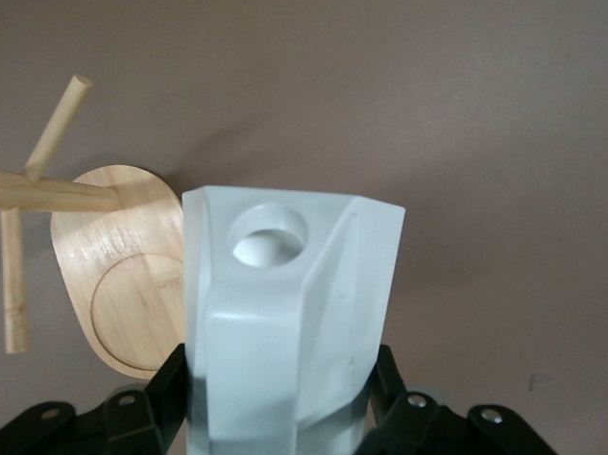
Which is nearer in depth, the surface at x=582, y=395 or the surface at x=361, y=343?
The surface at x=361, y=343
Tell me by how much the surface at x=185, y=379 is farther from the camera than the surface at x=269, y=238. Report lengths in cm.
2.3cm
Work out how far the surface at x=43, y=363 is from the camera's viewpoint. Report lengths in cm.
37.3cm
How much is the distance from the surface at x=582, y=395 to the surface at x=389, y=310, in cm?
25.1cm
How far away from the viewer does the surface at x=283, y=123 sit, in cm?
38.5cm
